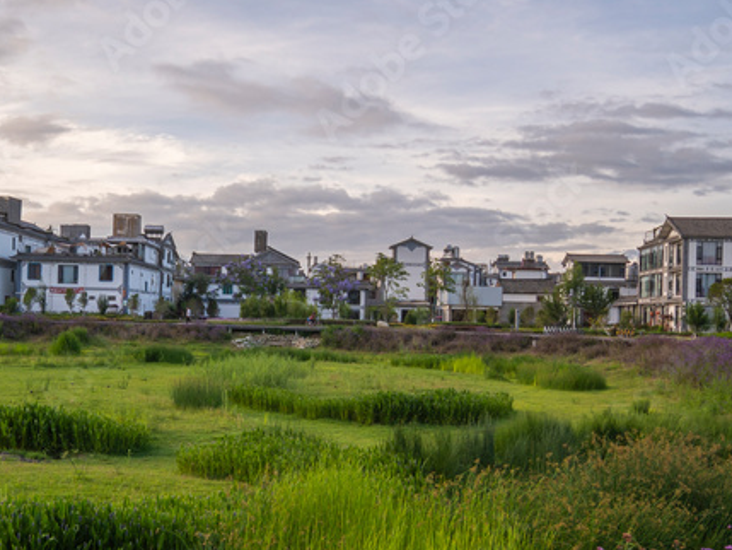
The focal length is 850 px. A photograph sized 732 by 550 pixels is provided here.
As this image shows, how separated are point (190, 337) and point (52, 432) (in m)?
29.6

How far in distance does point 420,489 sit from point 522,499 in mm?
1587

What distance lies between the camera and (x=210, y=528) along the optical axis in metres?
6.65

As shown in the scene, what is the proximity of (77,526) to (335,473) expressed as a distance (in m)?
2.35

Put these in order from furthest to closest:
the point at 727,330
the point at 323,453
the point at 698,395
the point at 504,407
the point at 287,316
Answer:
the point at 287,316 > the point at 727,330 > the point at 698,395 > the point at 504,407 > the point at 323,453

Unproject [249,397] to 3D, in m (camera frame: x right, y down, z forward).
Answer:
(-2.45, 2.58, 17.54)

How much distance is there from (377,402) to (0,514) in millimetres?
10246

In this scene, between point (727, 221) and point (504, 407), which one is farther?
point (727, 221)

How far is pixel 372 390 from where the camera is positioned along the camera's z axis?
18.8 metres

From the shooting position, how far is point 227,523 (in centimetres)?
667

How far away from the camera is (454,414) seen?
15435 mm

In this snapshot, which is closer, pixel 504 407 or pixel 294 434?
pixel 294 434

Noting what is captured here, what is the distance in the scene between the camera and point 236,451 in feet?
33.8

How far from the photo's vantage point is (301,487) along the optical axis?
7.12 meters

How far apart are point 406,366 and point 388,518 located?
2248 centimetres

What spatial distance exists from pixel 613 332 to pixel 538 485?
43.9 metres

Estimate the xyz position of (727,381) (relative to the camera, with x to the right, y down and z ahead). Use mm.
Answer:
(7793, 2368, 19120)

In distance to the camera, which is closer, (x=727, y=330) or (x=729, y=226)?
(x=727, y=330)

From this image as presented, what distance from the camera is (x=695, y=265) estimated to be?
68.2 metres

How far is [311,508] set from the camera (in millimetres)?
6768

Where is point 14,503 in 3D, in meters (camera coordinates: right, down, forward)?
(-2.86, 1.86, 6.63)

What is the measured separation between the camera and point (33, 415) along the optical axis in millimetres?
11811

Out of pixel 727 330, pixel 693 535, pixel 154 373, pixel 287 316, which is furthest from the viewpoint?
pixel 287 316
